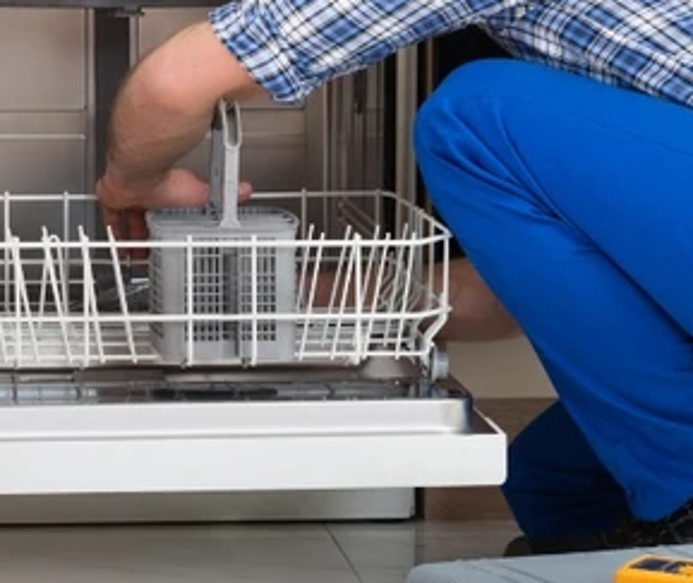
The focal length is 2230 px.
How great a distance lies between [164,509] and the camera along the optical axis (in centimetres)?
295

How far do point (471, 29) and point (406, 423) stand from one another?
2.15ft

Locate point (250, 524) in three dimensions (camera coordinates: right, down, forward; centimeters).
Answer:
(-13, 31, 296)

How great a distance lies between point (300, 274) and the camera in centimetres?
257

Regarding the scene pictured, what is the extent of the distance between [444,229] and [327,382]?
14.5 inches

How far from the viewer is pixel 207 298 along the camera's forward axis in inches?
97.3

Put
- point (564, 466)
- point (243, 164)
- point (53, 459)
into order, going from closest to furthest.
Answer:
1. point (53, 459)
2. point (564, 466)
3. point (243, 164)

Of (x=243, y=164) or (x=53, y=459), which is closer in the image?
(x=53, y=459)

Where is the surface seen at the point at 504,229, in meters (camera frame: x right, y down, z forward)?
(0.17, -0.07, 2.36)

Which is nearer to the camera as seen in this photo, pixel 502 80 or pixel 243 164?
pixel 502 80

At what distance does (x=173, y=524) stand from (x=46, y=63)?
69 cm

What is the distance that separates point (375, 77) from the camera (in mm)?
3007

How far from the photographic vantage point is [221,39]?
7.65ft

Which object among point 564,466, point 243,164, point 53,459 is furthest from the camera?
point 243,164

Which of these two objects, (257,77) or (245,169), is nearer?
(257,77)

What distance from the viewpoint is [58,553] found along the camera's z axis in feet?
9.15

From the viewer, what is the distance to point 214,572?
2.70 meters

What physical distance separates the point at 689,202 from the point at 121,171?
2.19 ft

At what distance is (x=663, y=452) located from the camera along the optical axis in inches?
93.9

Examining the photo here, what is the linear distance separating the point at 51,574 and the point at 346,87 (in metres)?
0.83

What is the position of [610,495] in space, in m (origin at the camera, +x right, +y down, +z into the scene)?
(0.31, 0.24, 2.68)

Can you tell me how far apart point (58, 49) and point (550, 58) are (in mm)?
947

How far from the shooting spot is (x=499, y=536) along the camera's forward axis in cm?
288
